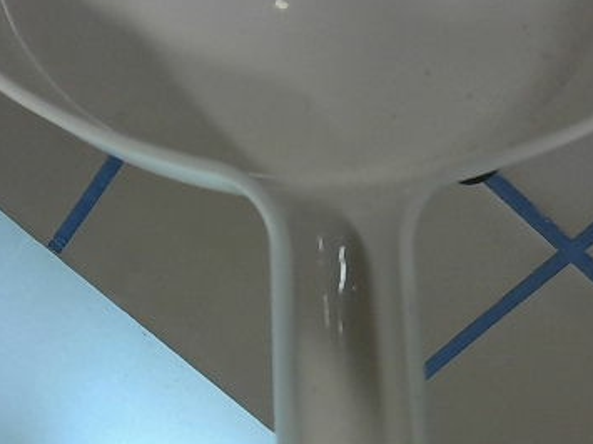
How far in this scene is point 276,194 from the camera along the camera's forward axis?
0.147 meters

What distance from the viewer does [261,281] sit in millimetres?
495

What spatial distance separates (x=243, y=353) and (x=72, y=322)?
1053 mm

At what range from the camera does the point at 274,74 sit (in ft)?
0.781

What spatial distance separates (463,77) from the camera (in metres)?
0.233

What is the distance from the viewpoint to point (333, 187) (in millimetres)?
146

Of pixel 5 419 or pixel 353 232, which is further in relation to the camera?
pixel 5 419

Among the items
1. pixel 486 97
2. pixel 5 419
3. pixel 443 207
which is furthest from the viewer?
pixel 5 419

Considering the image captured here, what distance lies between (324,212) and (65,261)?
0.416 meters

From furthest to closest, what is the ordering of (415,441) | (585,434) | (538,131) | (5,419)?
(5,419)
(585,434)
(538,131)
(415,441)

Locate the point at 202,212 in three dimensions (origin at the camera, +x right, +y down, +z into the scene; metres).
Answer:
(-0.059, -0.006, 0.486)

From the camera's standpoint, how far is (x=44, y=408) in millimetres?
1598

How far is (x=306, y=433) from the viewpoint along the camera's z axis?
0.442 ft

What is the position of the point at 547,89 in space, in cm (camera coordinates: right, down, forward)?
(7.0, -3.7, 22.2)

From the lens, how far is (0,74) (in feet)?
0.579

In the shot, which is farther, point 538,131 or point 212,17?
point 212,17

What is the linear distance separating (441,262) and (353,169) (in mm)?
254

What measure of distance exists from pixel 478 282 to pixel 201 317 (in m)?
0.184

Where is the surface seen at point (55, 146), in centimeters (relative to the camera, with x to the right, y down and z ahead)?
(-15.2, -4.8, 49.4)

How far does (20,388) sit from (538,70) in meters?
1.557

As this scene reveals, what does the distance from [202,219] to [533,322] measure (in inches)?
8.34

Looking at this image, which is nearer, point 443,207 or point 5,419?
point 443,207

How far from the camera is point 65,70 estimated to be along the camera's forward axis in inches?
8.33
